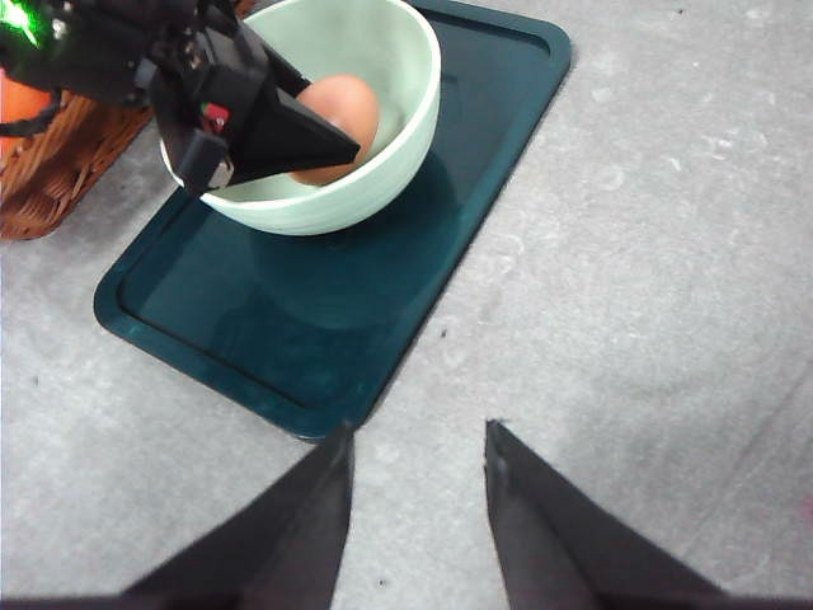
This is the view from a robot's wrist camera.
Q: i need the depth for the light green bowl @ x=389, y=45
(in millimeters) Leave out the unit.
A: 287
